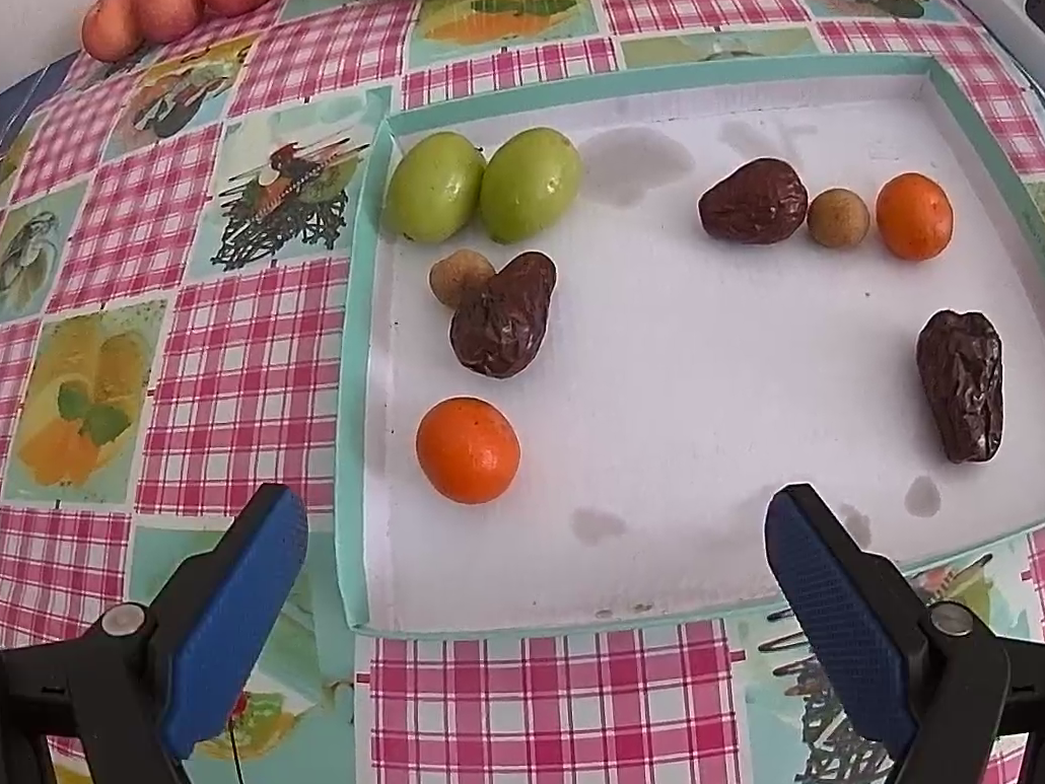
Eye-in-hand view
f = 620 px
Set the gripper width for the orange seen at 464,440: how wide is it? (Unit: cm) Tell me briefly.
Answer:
Around 3.1 cm across.
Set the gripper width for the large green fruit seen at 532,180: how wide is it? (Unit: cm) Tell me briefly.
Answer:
Around 4.9 cm across.
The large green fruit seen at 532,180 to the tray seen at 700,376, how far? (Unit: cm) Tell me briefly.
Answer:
9.9 cm or so.
